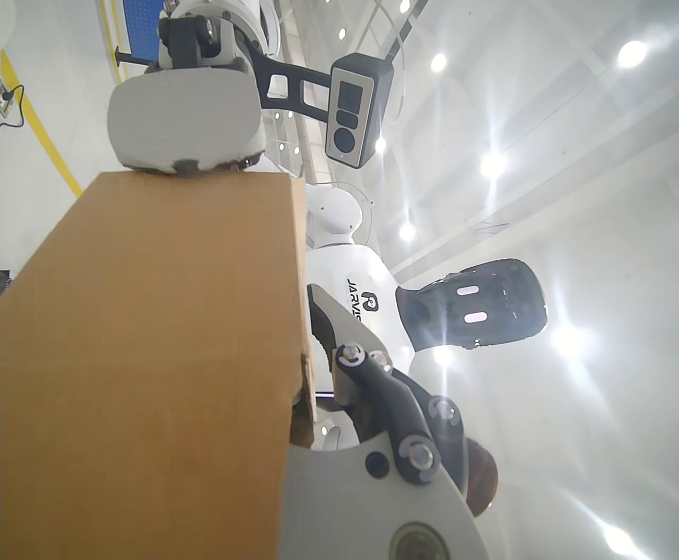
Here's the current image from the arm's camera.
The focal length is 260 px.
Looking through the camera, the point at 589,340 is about 3.29 m away.
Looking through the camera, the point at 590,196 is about 3.13 m away.
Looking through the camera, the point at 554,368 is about 3.55 m away.
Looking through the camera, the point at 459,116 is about 4.01 m away.
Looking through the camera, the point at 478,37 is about 3.46 m away.
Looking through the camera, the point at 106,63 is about 1.98 m away.
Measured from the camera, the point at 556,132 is 3.24 m away.
